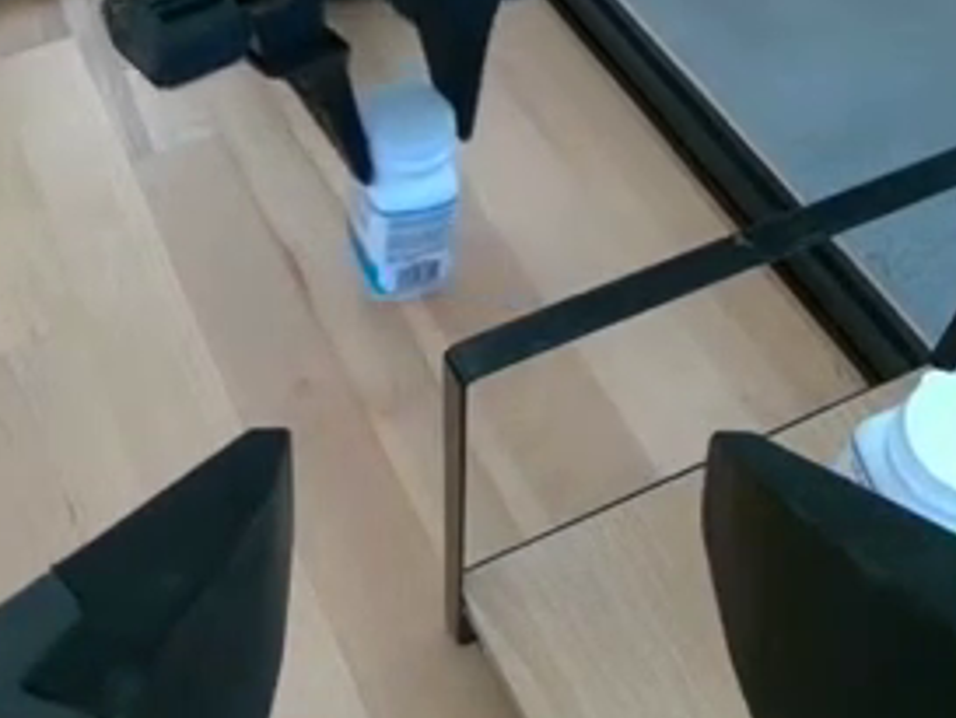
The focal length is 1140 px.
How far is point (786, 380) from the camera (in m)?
0.470
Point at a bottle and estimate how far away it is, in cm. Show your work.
Location: (404, 204)
Endpoints: (358, 190), (456, 190)
Size in the image = 456 - 358 = 98 px
Physical size ~ 3.8 cm
Depth = focal length * physical size / size in the image = 1140 * 3.8 / 98 = 44.2 cm
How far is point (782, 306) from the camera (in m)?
0.492
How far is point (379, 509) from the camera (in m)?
0.445
